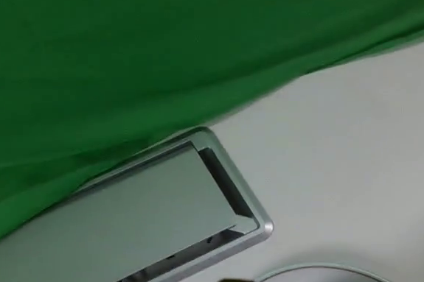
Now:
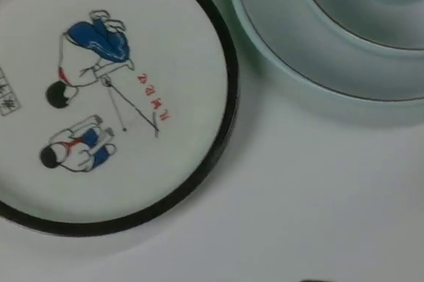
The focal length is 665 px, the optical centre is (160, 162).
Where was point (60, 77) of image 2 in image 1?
out of view
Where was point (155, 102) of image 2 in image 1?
out of view
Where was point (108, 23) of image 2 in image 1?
out of view
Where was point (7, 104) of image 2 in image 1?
out of view
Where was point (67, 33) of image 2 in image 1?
out of view
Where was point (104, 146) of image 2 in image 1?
out of view
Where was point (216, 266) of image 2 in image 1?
out of view
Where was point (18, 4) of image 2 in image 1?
out of view
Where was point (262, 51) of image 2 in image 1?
out of view
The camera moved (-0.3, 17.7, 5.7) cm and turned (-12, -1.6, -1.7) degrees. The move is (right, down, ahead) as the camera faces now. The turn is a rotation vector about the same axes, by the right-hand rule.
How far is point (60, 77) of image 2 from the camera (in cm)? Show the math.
Match in image 1: out of view, so can't triangulate
Depth by eye ~ 41.9 cm
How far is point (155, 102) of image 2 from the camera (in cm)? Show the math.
Match in image 1: out of view, so can't triangulate
Depth by eye ~ 41.0 cm
